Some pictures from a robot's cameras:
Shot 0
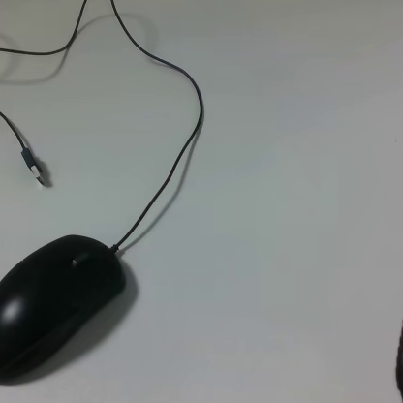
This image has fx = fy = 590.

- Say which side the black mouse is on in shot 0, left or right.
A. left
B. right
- A
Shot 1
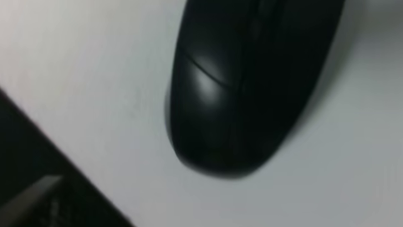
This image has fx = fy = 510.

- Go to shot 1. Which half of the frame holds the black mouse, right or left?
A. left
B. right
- B
